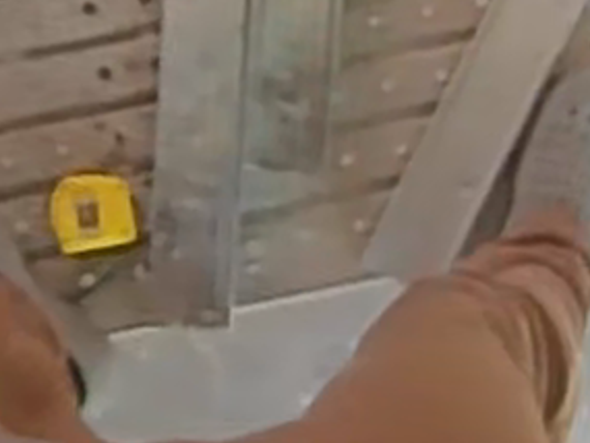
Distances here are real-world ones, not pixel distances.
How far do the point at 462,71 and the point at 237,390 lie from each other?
0.598 m

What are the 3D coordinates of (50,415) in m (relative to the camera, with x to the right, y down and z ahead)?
(-0.138, 0.110, 0.967)

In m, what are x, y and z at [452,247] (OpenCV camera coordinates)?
(0.141, 0.023, 1.490)

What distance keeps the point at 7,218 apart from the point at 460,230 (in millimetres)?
409

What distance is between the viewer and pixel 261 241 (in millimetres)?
1538

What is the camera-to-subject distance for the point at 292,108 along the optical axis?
1.545 meters

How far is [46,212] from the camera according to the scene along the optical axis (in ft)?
5.045

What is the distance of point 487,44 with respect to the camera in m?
1.493

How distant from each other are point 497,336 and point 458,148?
581 millimetres

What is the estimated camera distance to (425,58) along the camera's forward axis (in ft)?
4.934

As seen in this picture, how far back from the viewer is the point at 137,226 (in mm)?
1509

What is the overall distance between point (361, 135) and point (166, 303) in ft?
0.765

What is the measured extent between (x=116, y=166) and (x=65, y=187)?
51 millimetres

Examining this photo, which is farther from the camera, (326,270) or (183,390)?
(183,390)

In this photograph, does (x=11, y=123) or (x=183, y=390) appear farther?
(x=183, y=390)

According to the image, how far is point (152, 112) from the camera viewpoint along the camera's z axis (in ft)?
5.030

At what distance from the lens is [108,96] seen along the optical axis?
154.4 centimetres

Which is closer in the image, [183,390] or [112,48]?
[112,48]

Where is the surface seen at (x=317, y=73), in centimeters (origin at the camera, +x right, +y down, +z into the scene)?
(2.1, -13.6, 153.4)

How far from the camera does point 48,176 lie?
153.5 centimetres

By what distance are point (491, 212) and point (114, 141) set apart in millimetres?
350
